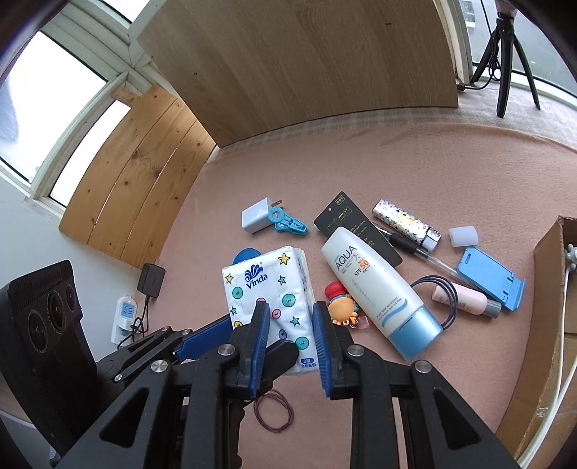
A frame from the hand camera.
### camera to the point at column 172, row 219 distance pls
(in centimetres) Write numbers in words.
Forty-eight centimetres.

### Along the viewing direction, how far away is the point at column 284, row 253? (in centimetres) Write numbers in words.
Eleven centimetres.

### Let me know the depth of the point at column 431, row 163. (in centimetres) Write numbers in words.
Twenty-two centimetres.

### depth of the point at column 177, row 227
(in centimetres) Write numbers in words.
Forty-six centimetres.

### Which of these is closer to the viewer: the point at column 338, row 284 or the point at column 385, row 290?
The point at column 385, row 290.

